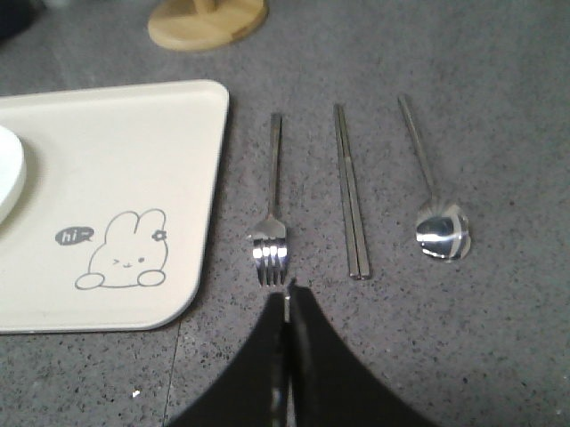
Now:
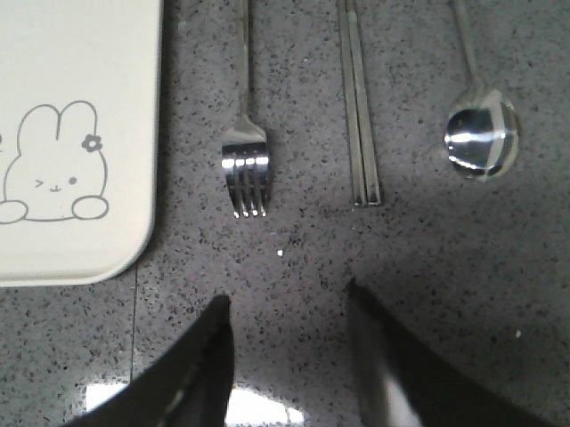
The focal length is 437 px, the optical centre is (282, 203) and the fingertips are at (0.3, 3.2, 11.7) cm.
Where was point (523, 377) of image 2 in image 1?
[492, 411]
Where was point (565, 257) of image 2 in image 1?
[516, 317]
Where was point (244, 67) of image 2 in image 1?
[272, 189]
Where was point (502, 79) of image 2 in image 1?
[456, 197]
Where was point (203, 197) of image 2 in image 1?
[236, 272]
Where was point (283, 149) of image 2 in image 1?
[298, 240]
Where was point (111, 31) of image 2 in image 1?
[183, 168]
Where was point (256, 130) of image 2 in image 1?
[279, 225]
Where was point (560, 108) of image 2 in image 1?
[500, 215]
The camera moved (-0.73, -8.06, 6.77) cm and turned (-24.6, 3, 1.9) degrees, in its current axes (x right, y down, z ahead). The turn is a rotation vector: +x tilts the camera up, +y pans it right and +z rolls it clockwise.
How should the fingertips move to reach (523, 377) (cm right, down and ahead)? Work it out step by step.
In image 1: (492, 411)
Lens distortion: small
Corrected for the turn = (492, 411) rotated by (24.6, -3, -1.9) degrees = (449, 202)
Shift in y = 202 − 377 = -175 px
Pixels from centre = 202 − 203 = -1 px
Depth = (focal length × move down − pixels from centre × move ahead) / shift = (437 × (-8.06) − (-1) × 6.77) / (-175) = (-3522.22 − (-6.77)) / (-175) = -3515.45 / (-175) = 20.1 cm
Right of the camera = (x − centre x) × depth / focal length = (523 − 282) × 20.1 / 437 = 11.1 cm
Down from the camera = (y − centre y) × depth / focal length = (377 − 203) × 20.1 / 437 = 8.0 cm
From the fingertips = (right, down, depth) − fingertips = (11.1, 8.0, 20.1) − (0.3, 3.2, 11.7) = (10.8, 4.8, 8.4) cm
Would closing now pinch that exact spot? no
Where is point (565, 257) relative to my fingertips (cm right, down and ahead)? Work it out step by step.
In image 1: (516, 317)
Lens distortion: small
Corrected for the turn = (516, 317) rotated by (24.6, -3, -1.9) degrees = (485, 118)
Shift in y = 118 − 257 = -139 px
Pixels from centre = 118 − 203 = -85 px
Depth = (focal length × move down − pixels from centre × move ahead) / shift = (437 × (-8.06) − (-85) × 6.77) / (-139) = (-3522.22 − (-575.45)) / (-139) = -2946.77 / (-139) = 21.2 cm
Right of the camera = (x − centre x) × depth / focal length = (565 − 282) × 21.2 / 437 = 13.7 cm
Down from the camera = (y − centre y) × depth / focal length = (257 − 203) × 21.2 / 437 = 2.6 cm
From the fingertips = (right, down, depth) − fingertips = (13.7, 2.6, 21.2) − (0.3, 3.2, 11.7) = (13.4, -0.6, 9.5) cm
Would closing now pinch that exact spot? no
